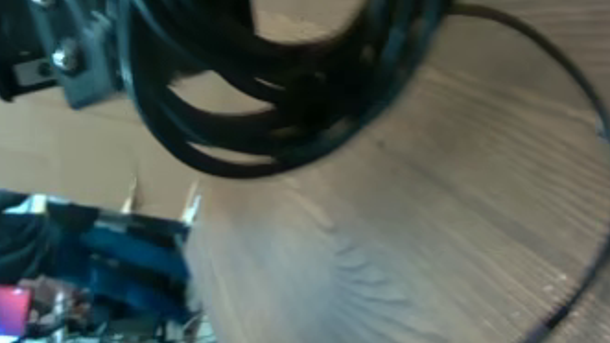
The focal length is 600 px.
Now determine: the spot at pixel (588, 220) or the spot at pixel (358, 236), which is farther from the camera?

The spot at pixel (358, 236) is the farther one.

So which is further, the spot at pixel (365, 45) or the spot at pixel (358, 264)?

The spot at pixel (358, 264) is further away.

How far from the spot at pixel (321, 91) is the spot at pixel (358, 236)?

It's about 36.5 cm.

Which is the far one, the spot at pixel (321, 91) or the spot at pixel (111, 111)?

The farther one is the spot at pixel (111, 111).

